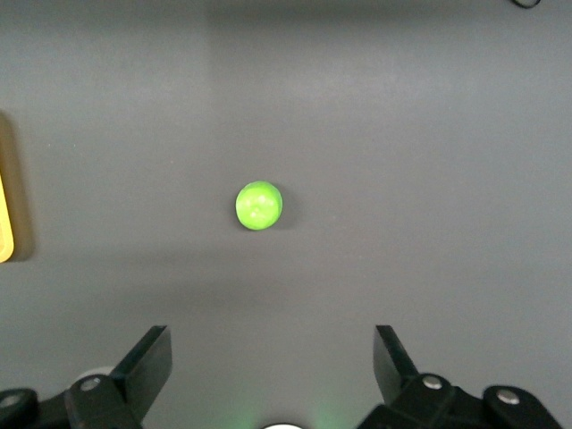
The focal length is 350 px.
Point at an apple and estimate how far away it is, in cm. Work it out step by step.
Pixel: (260, 206)
Edges: (259, 180), (259, 230)
Apparent size = 230 - 180 = 50 px
Real size ≈ 7.8 cm
Distance from the camera = focal length × real size / apparent size = 350 × 7.8 / 50 = 54.6 cm
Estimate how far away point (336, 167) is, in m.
0.585
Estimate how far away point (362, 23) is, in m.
0.537
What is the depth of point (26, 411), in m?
0.095
